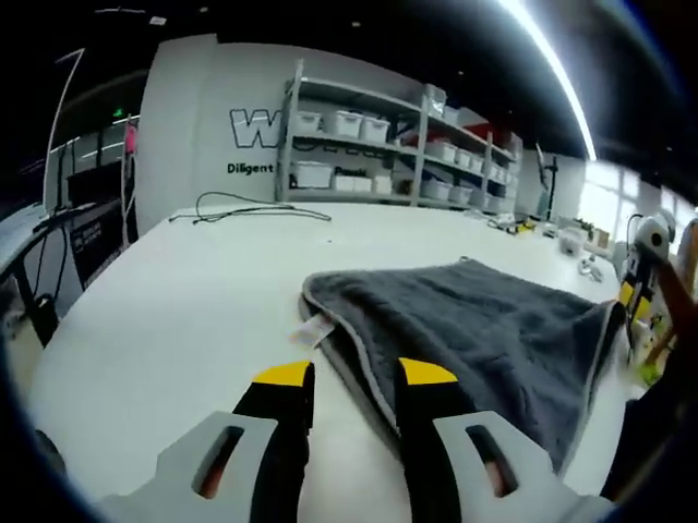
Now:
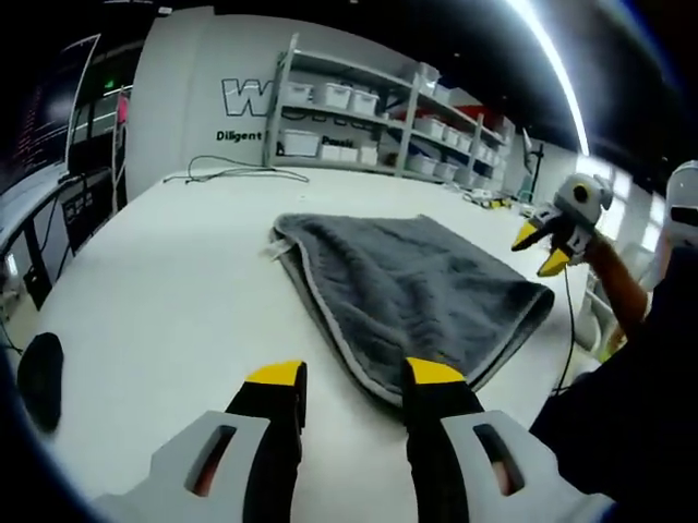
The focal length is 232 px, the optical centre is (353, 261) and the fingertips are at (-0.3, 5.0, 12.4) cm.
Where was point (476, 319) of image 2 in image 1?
[558, 396]
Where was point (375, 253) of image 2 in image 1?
[438, 326]
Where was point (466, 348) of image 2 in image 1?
[557, 436]
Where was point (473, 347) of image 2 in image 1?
[563, 433]
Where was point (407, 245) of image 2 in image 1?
[467, 307]
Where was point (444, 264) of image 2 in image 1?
[515, 329]
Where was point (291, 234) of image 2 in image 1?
[331, 309]
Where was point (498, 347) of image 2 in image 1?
[581, 420]
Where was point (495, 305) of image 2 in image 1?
[570, 367]
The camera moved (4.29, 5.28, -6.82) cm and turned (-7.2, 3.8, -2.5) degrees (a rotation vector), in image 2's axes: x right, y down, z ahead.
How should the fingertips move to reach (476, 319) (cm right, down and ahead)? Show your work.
In image 1: (558, 396)
Lens distortion: too large to triangulate
Depth ≈ 20.7 cm
Right of the camera ≈ 12.5 cm
Down from the camera ≈ 6.0 cm
Offset = (right, down, depth) − fingertips = (12.5, 6.0, 20.7) − (-0.3, 5.0, 12.4) = (12.8, 1.0, 8.3) cm
Between the fingers? no
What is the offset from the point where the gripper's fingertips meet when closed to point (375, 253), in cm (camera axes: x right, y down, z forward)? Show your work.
In image 1: (438, 326)
Lens distortion: too large to triangulate
Depth ≈ 29.8 cm
Right of the camera = (x − centre x) × depth ÷ focal length = (375 − 353) × 29.8 ÷ 232 = 2.8 cm
Down from the camera = (y − centre y) × depth ÷ focal length = (253 − 261) × 29.8 ÷ 232 = -1.0 cm
Offset = (right, down, depth) − fingertips = (2.8, -1.0, 29.8) − (-0.3, 5.0, 12.4) = (3.1, -6.0, 17.4) cm
Between the fingers? no
